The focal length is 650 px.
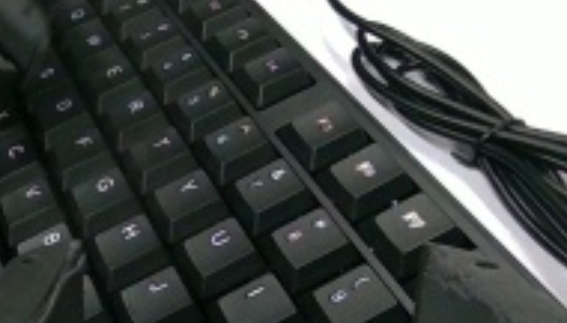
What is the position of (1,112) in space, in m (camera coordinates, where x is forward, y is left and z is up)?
(0.198, 0.089, 0.016)

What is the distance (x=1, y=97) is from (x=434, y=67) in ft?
0.41

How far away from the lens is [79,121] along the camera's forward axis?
0.19 m

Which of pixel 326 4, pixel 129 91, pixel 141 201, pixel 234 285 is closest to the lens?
pixel 234 285

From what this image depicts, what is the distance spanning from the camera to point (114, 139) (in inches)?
7.41

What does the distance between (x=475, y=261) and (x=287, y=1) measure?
18.1 cm

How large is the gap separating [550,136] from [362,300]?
76 mm

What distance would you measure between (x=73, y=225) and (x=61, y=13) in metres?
0.09

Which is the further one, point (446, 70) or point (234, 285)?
point (446, 70)

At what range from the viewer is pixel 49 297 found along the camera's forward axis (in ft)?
0.23

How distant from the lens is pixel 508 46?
22.8 cm

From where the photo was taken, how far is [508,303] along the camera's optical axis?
80mm

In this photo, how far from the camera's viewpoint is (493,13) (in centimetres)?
23.9

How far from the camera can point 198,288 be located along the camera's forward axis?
0.15m

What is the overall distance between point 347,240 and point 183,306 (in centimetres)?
4.1

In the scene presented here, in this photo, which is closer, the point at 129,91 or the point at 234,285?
the point at 234,285

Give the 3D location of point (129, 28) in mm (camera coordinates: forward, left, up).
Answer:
(219, 52, 44)

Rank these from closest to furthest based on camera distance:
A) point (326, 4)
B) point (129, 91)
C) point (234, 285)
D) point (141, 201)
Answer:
point (234, 285) → point (141, 201) → point (129, 91) → point (326, 4)

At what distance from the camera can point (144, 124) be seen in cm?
18.7

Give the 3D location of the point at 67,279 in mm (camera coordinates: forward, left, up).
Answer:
(74, 26, -14)

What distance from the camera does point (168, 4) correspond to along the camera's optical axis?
22.9 centimetres

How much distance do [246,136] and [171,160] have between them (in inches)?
0.83

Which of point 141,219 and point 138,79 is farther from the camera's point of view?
point 138,79
